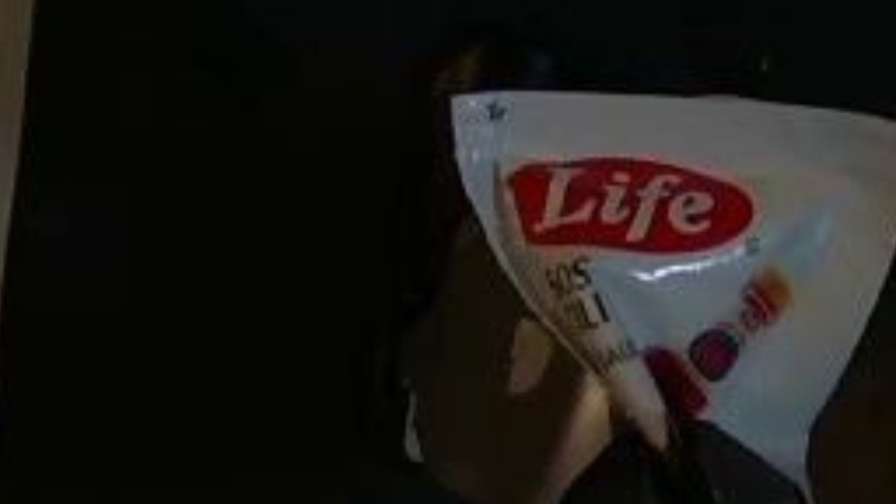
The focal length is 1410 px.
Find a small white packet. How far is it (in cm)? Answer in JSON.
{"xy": [698, 243], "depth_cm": 12.1}
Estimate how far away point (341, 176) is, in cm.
55.7
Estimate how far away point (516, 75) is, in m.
0.553
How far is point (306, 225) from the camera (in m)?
0.558
